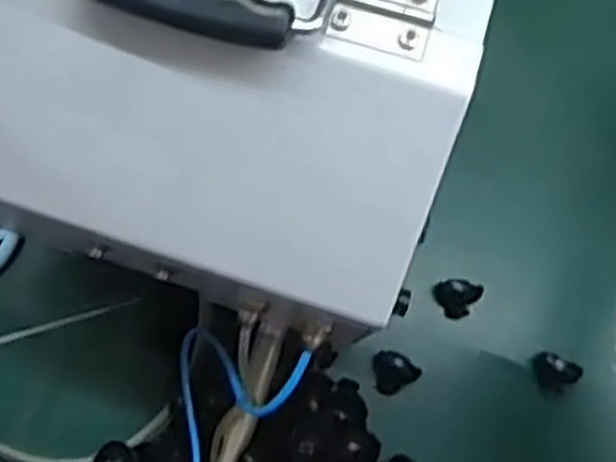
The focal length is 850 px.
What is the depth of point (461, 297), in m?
0.536
